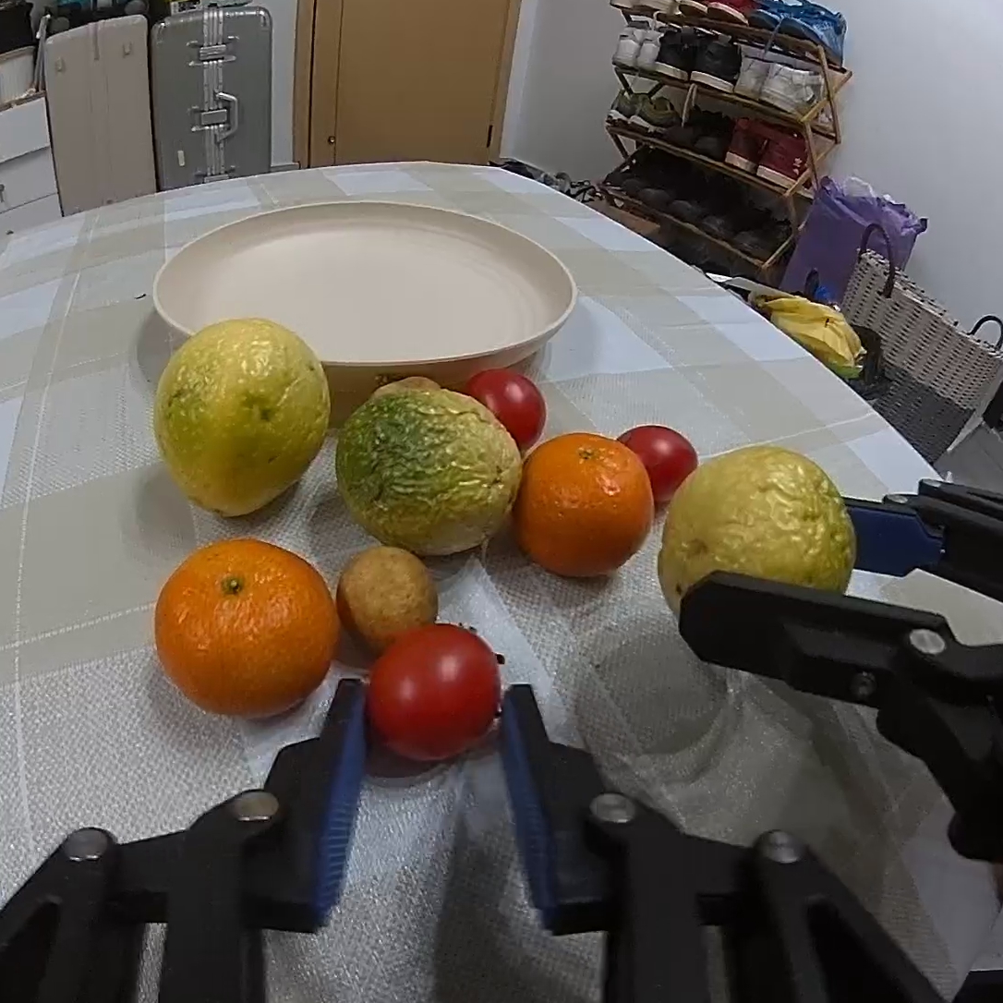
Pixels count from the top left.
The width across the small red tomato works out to 0.028 m.
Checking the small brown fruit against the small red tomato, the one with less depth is the small red tomato.
